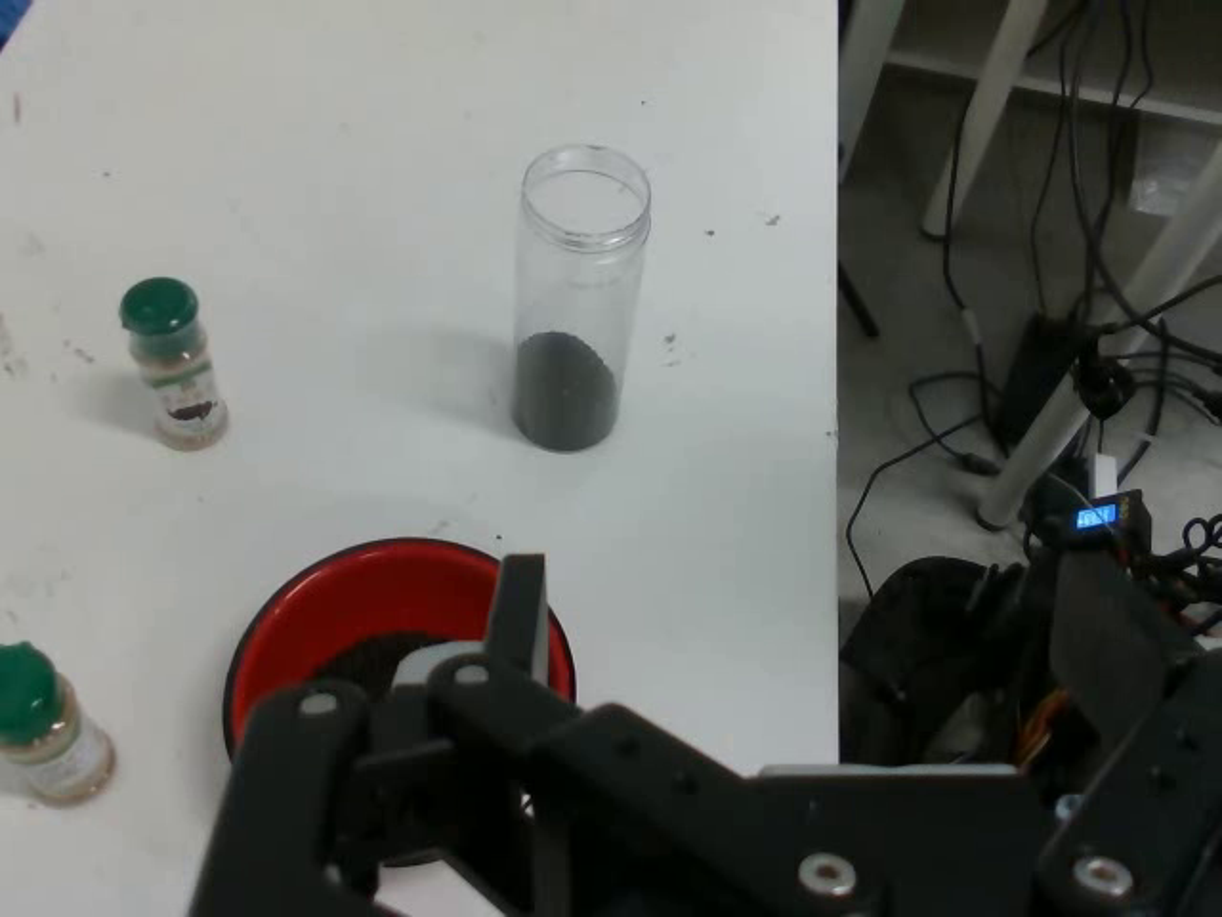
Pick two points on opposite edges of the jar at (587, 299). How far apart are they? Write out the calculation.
Actual size: about 6.1 cm
Edges: (515, 293), (635, 304)
Size in the image = sqrt((635 - 515)^2 + (304 - 293)^2) = 121 px
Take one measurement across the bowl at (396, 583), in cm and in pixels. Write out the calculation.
Actual size: about 13.3 cm
Edges: (225, 680), (492, 557)
Size in the image = sqrt((492 - 225)^2 + (680 - 557)^2) = 294 px
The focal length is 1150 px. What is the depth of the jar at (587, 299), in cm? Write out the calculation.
Depth = focal length * actual size / size in the image = 1150 * 6.1 / 121 = 58.0 cm
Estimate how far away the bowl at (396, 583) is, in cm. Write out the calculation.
Depth = focal length * actual size / size in the image = 1150 * 13.3 / 294 = 52.0 cm
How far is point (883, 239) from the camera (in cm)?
152.7
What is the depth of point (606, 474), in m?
0.667
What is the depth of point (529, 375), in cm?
62.1
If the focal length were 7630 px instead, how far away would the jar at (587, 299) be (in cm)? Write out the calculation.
Depth = focal length * actual size / size in the image = 7630 * 6.1 / 121 = 384.7 cm
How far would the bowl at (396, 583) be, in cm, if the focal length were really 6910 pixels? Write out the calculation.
Depth = focal length * actual size / size in the image = 6910 * 13.3 / 294 = 312.6 cm
